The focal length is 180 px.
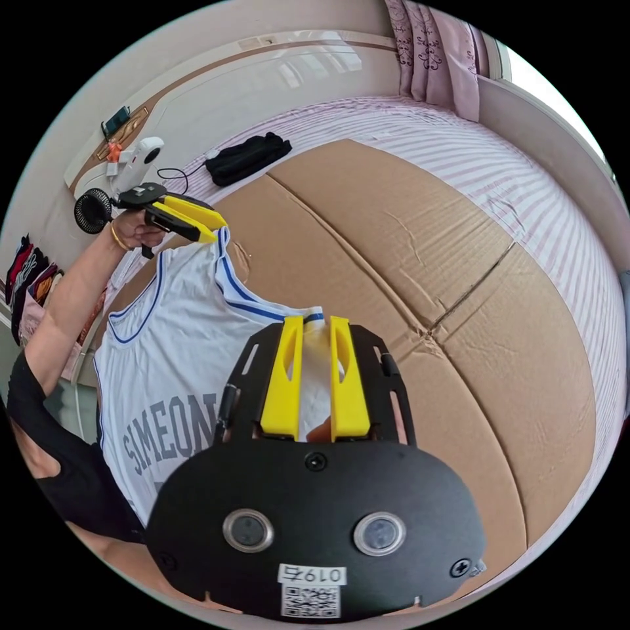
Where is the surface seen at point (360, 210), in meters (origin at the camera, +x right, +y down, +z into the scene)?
(0.084, -0.199, 0.298)

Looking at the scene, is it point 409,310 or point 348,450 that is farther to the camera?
point 409,310

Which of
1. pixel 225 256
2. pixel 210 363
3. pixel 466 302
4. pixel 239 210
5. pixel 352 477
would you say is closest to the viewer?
pixel 352 477

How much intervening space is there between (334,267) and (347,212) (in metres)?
0.13

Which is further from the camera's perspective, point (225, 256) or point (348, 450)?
point (225, 256)

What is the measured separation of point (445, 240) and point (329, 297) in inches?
8.64

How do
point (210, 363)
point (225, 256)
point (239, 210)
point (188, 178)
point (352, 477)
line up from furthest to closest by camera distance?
point (188, 178) > point (239, 210) > point (225, 256) > point (210, 363) > point (352, 477)

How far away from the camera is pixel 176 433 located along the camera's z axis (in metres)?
0.22

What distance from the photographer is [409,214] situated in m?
0.27

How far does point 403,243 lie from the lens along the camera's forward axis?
0.848 feet

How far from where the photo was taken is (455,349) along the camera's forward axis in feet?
0.64

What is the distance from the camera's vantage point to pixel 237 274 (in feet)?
1.00

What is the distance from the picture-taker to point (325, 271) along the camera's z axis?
10.66 inches

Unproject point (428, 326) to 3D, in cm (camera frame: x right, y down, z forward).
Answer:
(14.8, 1.0, 21.4)

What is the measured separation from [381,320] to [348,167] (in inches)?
15.28

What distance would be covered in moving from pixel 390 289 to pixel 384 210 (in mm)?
163

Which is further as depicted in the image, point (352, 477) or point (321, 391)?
point (321, 391)

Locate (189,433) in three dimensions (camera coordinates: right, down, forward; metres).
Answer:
(-0.200, 0.183, 0.220)

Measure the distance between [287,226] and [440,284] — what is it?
0.28 metres

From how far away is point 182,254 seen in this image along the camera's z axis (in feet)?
1.12

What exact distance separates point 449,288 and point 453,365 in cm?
10.8

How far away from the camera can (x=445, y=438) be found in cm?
16.2

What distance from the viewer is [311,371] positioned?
0.716 ft
